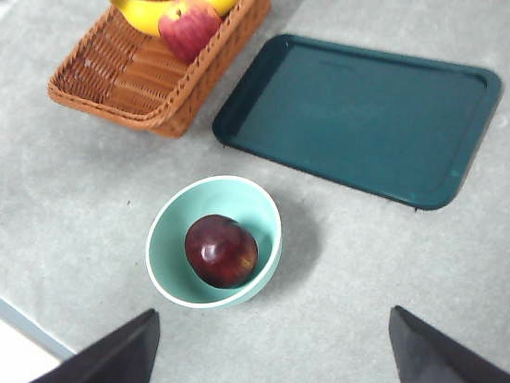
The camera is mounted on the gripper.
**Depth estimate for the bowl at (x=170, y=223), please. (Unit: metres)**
0.389 metres

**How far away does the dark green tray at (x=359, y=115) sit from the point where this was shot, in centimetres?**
42.7 centimetres

